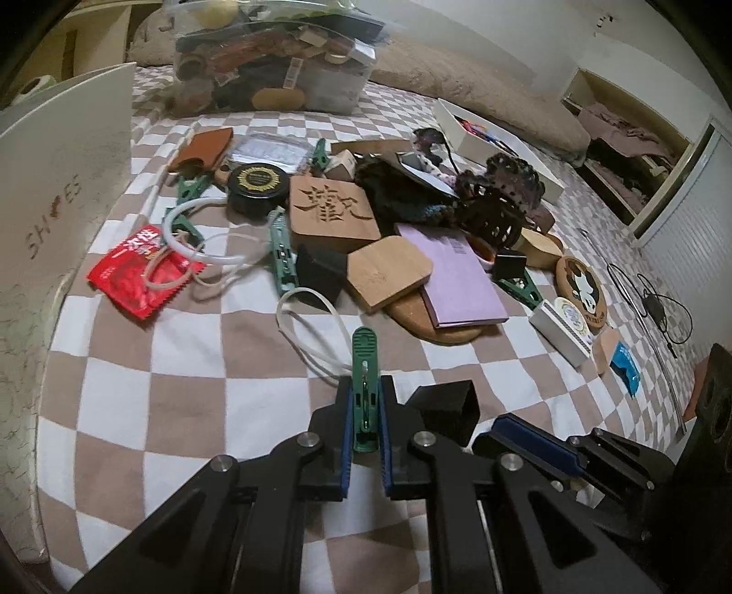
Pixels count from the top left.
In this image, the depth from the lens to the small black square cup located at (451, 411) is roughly 105 mm.
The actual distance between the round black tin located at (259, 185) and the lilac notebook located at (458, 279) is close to 151 mm.
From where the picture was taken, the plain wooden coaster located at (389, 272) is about 164 mm away.
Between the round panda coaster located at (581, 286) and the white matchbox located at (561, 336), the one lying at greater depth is the round panda coaster.
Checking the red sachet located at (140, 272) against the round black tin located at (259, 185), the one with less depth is the red sachet.
